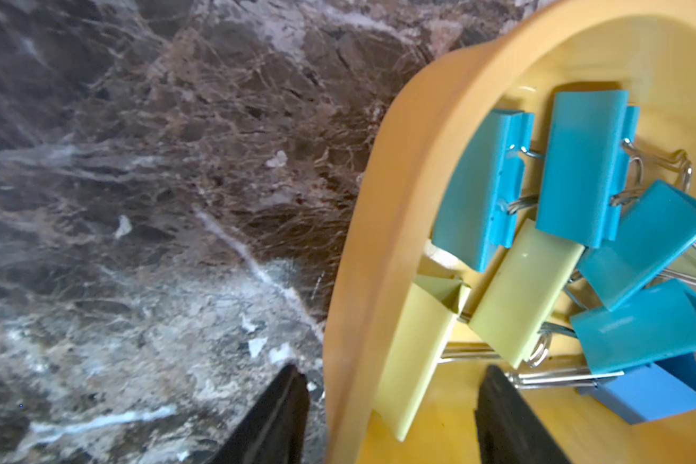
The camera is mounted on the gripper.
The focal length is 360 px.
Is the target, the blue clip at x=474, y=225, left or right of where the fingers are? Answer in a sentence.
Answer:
Measured against the claw, the blue clip at x=474, y=225 lies right.
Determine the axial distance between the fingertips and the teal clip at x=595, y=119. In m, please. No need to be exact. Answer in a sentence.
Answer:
In the pointing direction, the distance still to close between the jaws and the teal clip at x=595, y=119 is 0.06 m.
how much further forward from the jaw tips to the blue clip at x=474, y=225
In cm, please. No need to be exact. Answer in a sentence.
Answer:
Ignoring sideways offset, the blue clip at x=474, y=225 is ahead of the fingertips along the tool axis by 4 cm.
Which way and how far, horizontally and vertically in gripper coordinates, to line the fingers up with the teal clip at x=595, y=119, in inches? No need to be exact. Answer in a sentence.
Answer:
It's 3 in right and 2 in up in the gripper's frame.
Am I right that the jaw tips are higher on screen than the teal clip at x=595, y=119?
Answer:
No.
